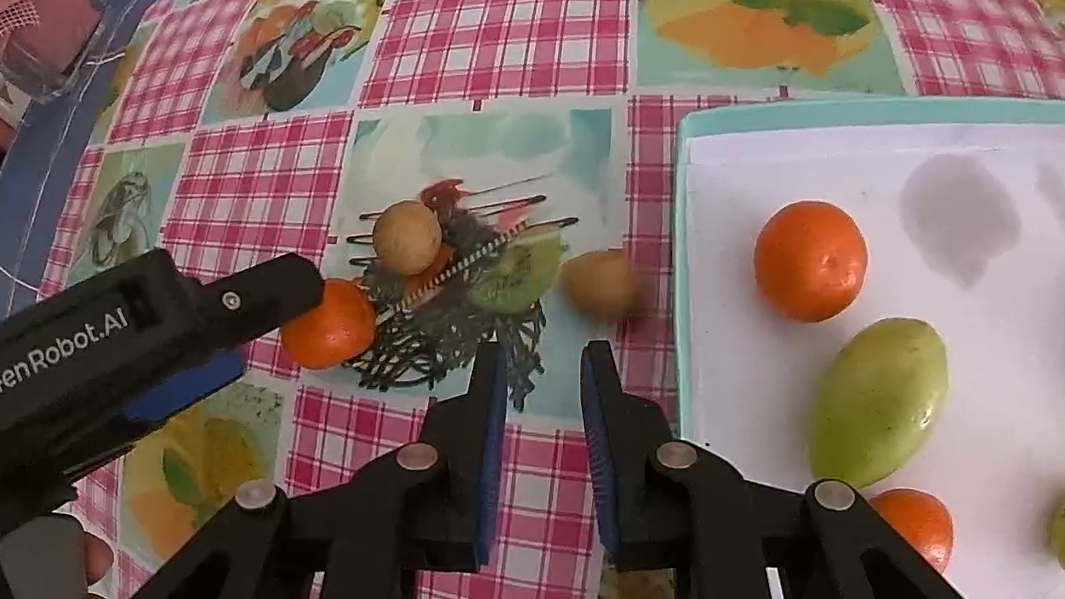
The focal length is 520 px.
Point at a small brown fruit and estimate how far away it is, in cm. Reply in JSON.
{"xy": [409, 227], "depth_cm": 17.9}
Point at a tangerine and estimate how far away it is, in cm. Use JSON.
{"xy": [811, 258], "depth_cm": 13.0}
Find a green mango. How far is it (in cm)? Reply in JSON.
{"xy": [881, 392], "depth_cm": 10.9}
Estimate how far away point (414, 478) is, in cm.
7.0
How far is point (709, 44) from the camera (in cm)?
19.6
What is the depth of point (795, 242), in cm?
13.3
